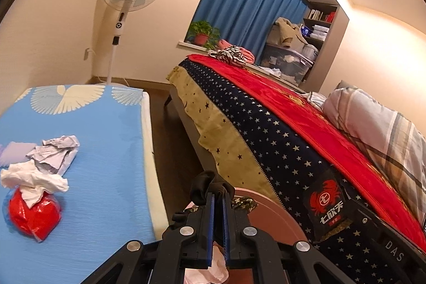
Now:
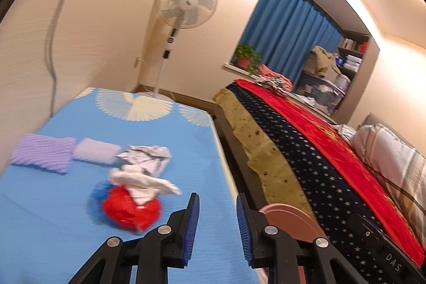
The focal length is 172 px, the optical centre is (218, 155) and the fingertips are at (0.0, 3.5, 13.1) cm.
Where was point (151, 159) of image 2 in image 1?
[59, 152]
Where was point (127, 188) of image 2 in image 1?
[20, 190]
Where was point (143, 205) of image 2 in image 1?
[34, 208]
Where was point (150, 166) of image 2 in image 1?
[56, 160]
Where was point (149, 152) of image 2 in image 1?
[56, 144]
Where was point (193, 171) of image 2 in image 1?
[106, 159]
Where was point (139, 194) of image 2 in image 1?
[29, 195]
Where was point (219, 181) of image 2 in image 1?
[135, 167]
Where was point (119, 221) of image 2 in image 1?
[21, 228]
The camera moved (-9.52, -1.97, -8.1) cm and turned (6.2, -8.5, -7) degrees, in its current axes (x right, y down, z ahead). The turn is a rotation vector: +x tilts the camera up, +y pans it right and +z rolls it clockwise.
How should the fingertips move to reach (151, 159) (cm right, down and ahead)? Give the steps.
In image 1: (59, 152)
Lens distortion: too large to triangulate
Depth by eye ≈ 29.4 cm
Right of the camera ≈ -12.2 cm
Down from the camera ≈ 0.8 cm
From the fingertips = (right, down, depth) − fingertips = (-12.2, 0.8, 29.4) − (0.0, 3.5, 13.1) = (-12.2, -2.7, 16.3) cm
Between the fingers? no
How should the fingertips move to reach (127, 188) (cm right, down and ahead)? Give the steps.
In image 1: (20, 190)
Lens distortion: too large to triangulate
Depth by eye ≈ 19.5 cm
Right of the camera ≈ -11.7 cm
Down from the camera ≈ 4.3 cm
From the fingertips = (right, down, depth) − fingertips = (-11.7, 4.3, 19.5) − (0.0, 3.5, 13.1) = (-11.7, 0.8, 6.4) cm
Between the fingers? no
